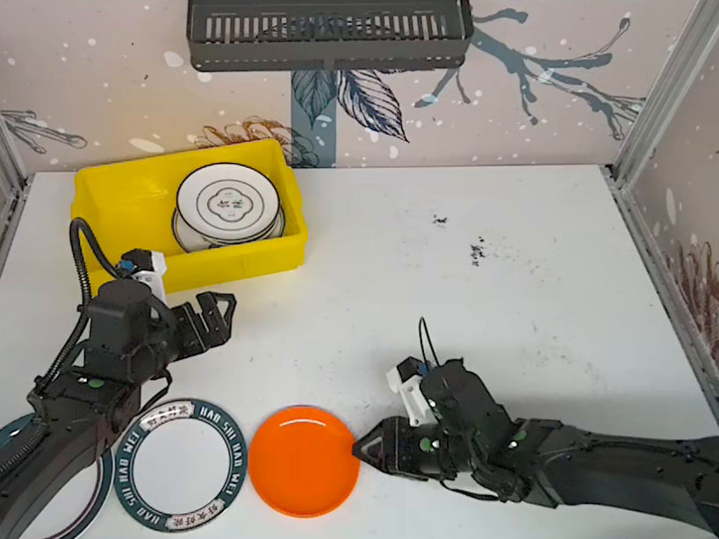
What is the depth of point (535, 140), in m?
1.247
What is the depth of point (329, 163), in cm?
128.9
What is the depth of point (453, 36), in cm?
96.0
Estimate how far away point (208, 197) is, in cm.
113.0
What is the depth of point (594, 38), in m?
1.090
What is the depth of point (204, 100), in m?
1.168
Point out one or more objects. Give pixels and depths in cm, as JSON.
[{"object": "cream plate", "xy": [191, 239], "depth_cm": 110.7}, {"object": "orange plate", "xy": [298, 466], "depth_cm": 86.7}, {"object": "white plate black clover pattern", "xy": [223, 200], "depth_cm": 112.9}, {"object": "black hanging basket", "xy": [327, 24], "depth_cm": 108.7}, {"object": "white plate green lettered rim", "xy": [183, 453], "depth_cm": 89.0}]
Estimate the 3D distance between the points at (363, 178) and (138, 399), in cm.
71.3
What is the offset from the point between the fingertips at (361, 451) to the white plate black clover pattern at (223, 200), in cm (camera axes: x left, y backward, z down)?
21.3, -26.9, -35.1
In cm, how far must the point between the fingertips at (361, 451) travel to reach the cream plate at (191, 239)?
45.9
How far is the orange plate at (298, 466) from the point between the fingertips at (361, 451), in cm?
8.7
